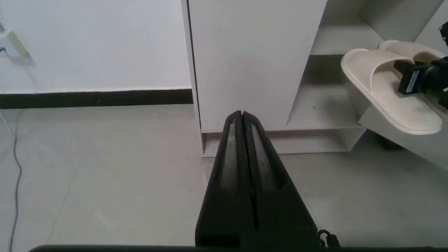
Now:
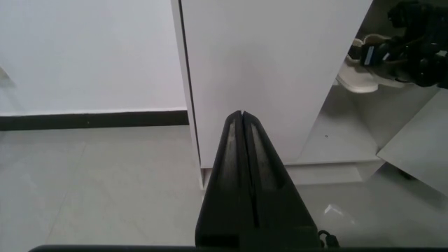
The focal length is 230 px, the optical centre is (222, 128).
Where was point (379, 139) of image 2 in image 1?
[359, 107]
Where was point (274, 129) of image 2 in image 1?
[264, 92]
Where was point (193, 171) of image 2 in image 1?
[194, 142]
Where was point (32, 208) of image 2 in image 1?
[51, 173]
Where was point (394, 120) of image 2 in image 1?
hidden
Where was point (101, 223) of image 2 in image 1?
[113, 185]
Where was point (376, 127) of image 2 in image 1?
[357, 97]
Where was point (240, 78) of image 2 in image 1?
[234, 42]
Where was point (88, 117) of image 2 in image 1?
[99, 95]
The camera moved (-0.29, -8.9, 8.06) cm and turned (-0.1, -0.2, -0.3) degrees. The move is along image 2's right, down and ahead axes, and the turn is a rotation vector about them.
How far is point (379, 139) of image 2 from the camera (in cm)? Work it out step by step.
Same point in image 1: (359, 107)
Lens distortion: small
Without the rotation = (359, 107) rotated by (0.1, 0.2, 0.3) degrees = (360, 107)
Shift in y = 107 - 139 = -32 px
Pixels from centre = 107 - 128 = -21 px
Depth = (focal length * move down - pixels from centre * move ahead) / shift = (230 * (-8.9) - (-21) * 8.06) / (-32) = (-2047 - (-169.26)) / (-32) = -1877.74 / (-32) = 58.7 cm
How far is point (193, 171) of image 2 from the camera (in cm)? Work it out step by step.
Same point in image 1: (194, 142)
Lens distortion: small
Without the rotation = (194, 142) rotated by (0.1, 0.2, 0.3) degrees = (195, 141)
Shift in y = 141 - 171 = -30 px
Pixels from centre = 141 - 128 = 13 px
Depth = (focal length * move down - pixels from centre * move ahead) / shift = (230 * (-8.9) - 13 * 8.06) / (-30) = (-2047 - 104.78) / (-30) = -2151.78 / (-30) = 71.7 cm
